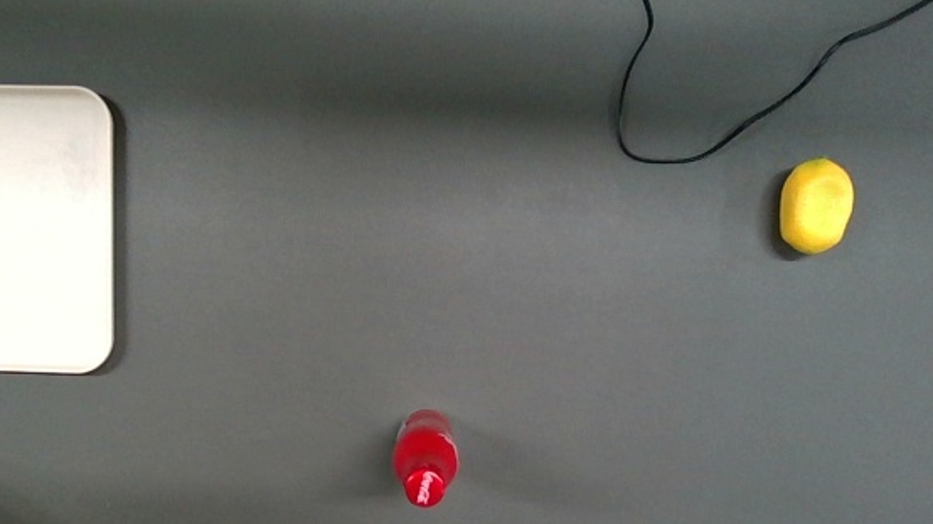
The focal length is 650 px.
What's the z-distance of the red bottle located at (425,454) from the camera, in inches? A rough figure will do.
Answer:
19 in.
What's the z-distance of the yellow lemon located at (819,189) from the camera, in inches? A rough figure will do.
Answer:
22 in.
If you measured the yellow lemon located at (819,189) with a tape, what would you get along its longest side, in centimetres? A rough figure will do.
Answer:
8 cm.
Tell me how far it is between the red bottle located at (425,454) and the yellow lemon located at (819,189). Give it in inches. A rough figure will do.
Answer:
16 in.
